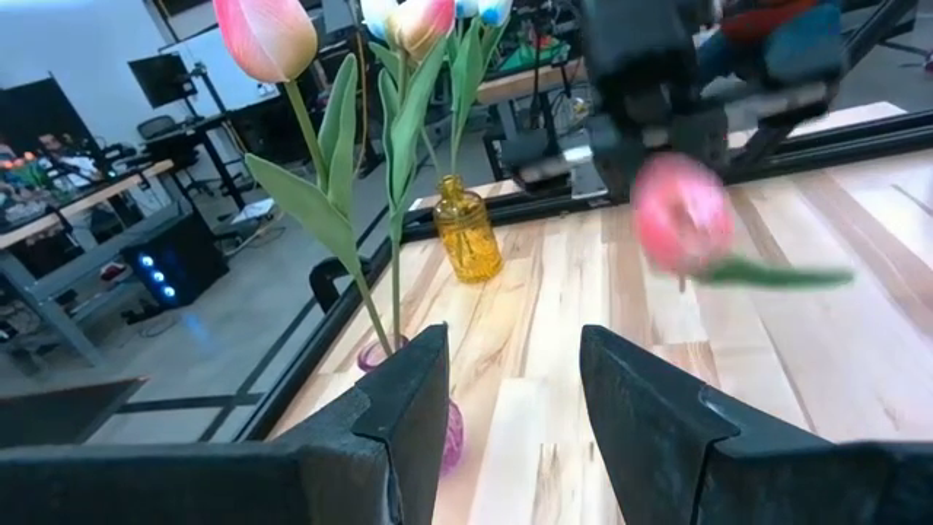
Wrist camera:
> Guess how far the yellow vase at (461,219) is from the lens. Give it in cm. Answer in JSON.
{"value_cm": 56.0}
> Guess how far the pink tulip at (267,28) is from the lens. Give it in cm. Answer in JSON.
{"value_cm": 17.3}
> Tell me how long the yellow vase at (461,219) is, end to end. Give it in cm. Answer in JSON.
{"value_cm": 13.6}
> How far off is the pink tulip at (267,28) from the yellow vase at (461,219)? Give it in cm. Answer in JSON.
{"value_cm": 39.4}
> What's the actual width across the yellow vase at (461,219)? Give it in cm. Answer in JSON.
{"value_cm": 6.4}
